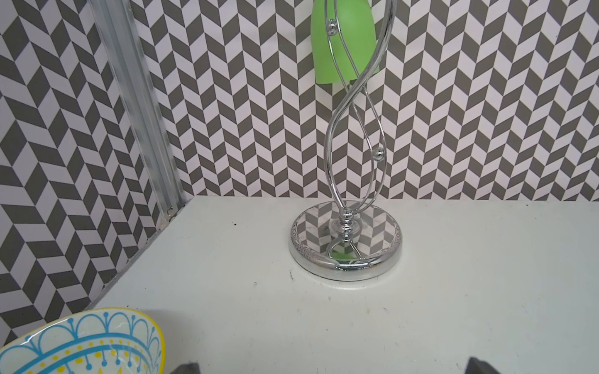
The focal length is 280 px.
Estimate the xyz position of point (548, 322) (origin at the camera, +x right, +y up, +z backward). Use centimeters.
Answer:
(24.8, -12.6, -25.0)

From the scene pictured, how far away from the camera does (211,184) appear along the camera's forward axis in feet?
1.669

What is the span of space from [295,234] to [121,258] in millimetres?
269

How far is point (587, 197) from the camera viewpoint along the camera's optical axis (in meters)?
0.434

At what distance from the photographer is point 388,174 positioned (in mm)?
457

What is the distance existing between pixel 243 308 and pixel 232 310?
0.038 ft

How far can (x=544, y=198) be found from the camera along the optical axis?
0.443 meters

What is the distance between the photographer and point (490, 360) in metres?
0.222

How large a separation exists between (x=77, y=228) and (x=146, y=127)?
16.7cm

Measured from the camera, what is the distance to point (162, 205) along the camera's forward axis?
0.513m

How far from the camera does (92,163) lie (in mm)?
386

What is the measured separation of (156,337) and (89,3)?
0.398 meters

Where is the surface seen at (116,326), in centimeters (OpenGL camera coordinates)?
(-14.1, -10.3, -21.9)

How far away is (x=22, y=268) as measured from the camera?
299 millimetres

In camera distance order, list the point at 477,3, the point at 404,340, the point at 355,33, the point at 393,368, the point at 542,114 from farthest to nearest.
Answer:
1. the point at 542,114
2. the point at 477,3
3. the point at 355,33
4. the point at 404,340
5. the point at 393,368

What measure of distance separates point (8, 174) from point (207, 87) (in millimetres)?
243

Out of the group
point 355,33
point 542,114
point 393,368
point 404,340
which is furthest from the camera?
point 542,114

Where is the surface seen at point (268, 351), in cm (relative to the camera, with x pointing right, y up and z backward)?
(-2.7, -14.2, -24.7)

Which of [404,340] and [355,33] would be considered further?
[355,33]

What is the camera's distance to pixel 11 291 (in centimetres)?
28.8

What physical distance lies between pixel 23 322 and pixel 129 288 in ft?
0.309

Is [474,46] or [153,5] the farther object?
[153,5]
